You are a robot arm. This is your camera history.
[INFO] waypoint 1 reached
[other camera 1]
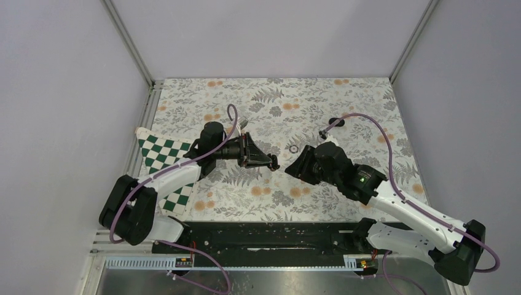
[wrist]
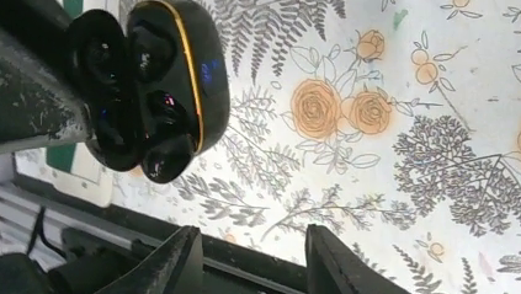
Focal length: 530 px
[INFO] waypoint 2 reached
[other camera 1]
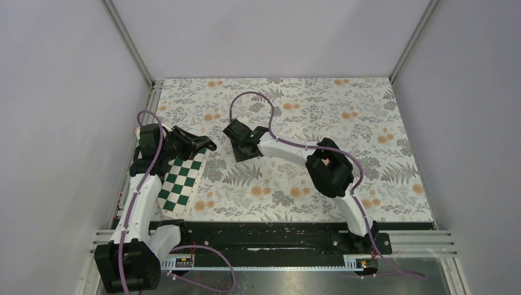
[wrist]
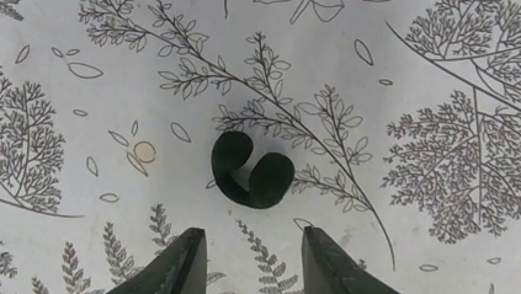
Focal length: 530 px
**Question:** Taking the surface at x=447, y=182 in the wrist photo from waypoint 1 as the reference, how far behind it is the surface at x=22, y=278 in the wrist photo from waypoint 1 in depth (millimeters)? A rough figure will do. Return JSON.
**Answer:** {"answer_mm": 152}

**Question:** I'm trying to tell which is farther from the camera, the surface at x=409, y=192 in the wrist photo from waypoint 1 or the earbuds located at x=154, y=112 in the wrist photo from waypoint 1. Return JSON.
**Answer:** {"answer": "surface at x=409, y=192 in the wrist photo from waypoint 1"}

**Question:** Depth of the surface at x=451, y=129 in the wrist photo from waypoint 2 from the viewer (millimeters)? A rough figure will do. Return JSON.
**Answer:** {"answer_mm": 165}

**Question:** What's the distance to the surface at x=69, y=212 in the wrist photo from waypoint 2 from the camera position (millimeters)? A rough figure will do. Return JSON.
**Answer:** {"answer_mm": 184}

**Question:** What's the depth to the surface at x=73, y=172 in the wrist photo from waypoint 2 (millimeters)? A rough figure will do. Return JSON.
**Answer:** {"answer_mm": 180}

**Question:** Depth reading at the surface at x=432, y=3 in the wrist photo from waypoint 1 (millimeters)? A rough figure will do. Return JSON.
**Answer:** {"answer_mm": 291}

